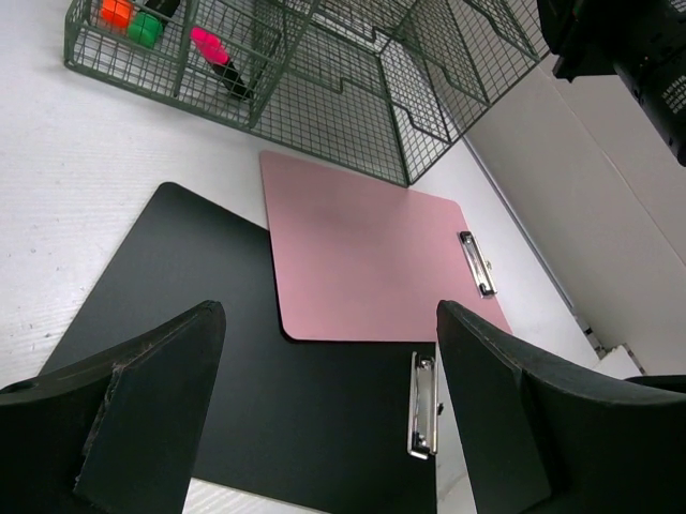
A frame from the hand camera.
the point at (324,33) compared to the point at (214,16), nearer - The point at (214,16).
deeper of the point at (2,359) and the point at (668,288) - The point at (668,288).
camera-nearest of the point at (58,209) and the point at (513,299) - The point at (58,209).
the point at (137,40) depth - 0.42 metres.
true distance the point at (324,33) to the point at (58,209) - 0.52 metres.
